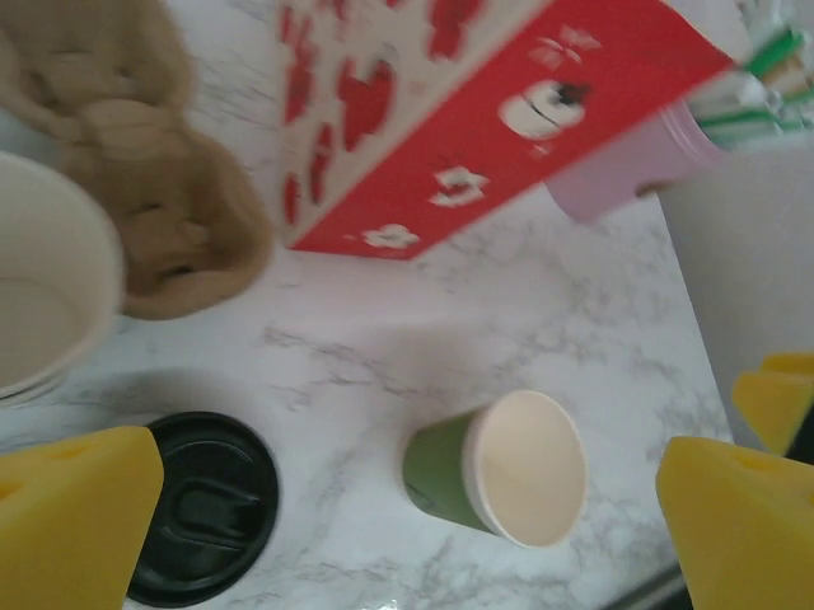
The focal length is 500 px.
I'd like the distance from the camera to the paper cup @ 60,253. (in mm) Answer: about 203 millimetres
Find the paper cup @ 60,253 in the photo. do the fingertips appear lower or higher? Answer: lower
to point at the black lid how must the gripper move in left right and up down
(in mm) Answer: left by 92 millimetres / down by 129 millimetres
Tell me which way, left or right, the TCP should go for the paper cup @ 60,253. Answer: left
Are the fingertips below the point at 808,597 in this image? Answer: no
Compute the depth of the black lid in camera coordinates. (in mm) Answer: about 234 millimetres
